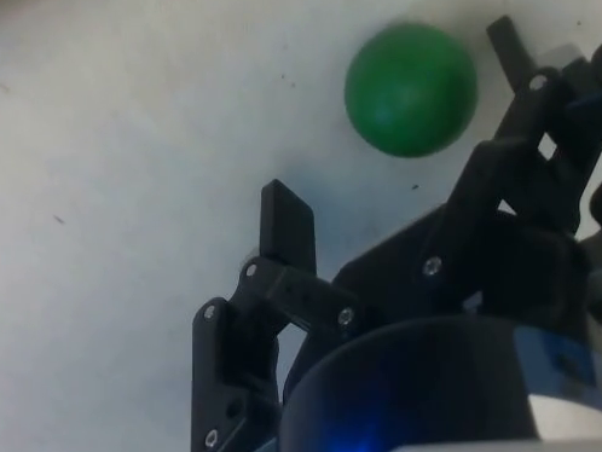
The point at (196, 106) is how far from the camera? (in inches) 11.0
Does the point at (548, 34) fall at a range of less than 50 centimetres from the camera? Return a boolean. true
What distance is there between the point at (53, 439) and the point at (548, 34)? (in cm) 37.2
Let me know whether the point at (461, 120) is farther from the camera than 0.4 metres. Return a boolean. false
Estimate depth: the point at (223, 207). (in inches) 12.4
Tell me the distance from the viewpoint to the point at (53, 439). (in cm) 46.0
